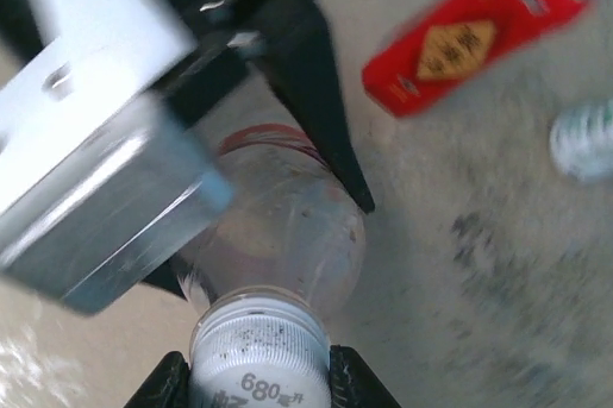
The straight-line distance between the gripper tips and the white cap is one centimetre.
